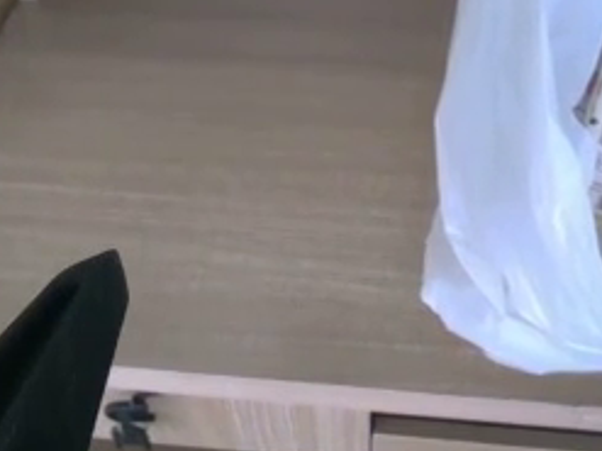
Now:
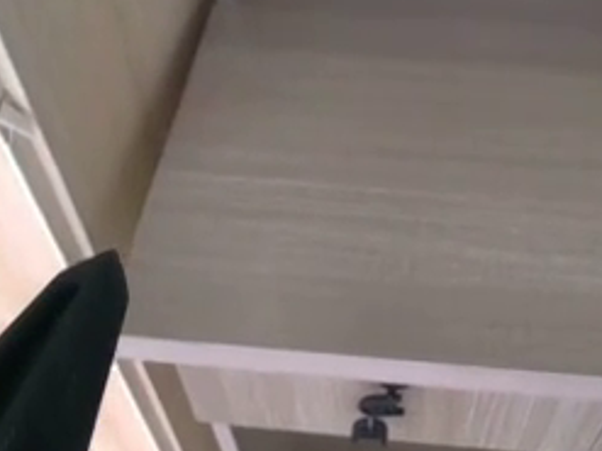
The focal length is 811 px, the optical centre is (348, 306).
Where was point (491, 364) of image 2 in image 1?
[208, 370]
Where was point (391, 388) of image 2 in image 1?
[137, 396]
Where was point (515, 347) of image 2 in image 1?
[237, 352]
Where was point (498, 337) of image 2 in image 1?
[223, 343]
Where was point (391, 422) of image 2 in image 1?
[152, 428]
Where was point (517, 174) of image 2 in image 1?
[280, 177]
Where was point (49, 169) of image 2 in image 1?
out of view
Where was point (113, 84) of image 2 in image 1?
out of view
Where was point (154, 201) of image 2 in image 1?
out of view
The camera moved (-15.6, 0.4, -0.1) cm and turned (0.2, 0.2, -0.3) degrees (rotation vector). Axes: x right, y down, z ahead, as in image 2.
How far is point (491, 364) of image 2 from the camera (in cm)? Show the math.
Same point in image 1: (208, 370)
Lens distortion: small
Corrected for the turn = (208, 370) rotated by (-0.2, -0.2, 0.3) degrees = (205, 372)
Disparity in x = 205 - 491 = -286 px
Pixels from centre = 205 - 348 = -143 px
Depth = (focal length * move right - pixels from centre * move ahead) / disparity = (811 * (-15.6) - (-143) * (-0.1)) / (-286) = (-12651.6 - 14.3) / (-286) = -12665.9 / (-286) = 44.3 cm
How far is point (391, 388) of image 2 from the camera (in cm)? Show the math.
Same point in image 1: (137, 396)
Lens distortion: small
Corrected for the turn = (137, 396) rotated by (-0.2, -0.2, 0.3) degrees = (133, 398)
Disparity in x = 133 - 391 = -258 px
Pixels from centre = 133 - 348 = -215 px
Depth = (focal length * move right - pixels from centre * move ahead) / disparity = (811 * (-15.6) - (-215) * (-0.1)) / (-258) = (-12651.6 - 21.5) / (-258) = -12673.1 / (-258) = 49.1 cm
